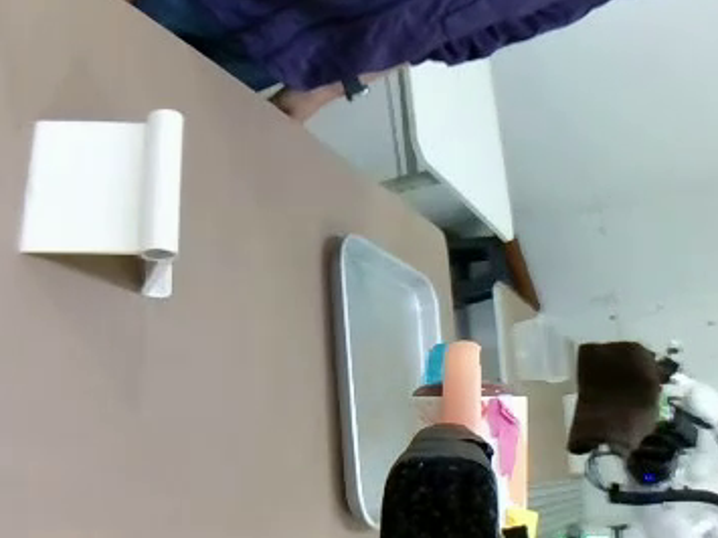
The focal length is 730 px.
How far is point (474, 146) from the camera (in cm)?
171.5
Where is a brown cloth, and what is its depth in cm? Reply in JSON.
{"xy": [619, 377], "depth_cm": 89.6}
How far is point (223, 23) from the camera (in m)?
0.758
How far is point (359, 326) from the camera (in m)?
0.908
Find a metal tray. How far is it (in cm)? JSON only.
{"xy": [387, 304], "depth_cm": 99.7}
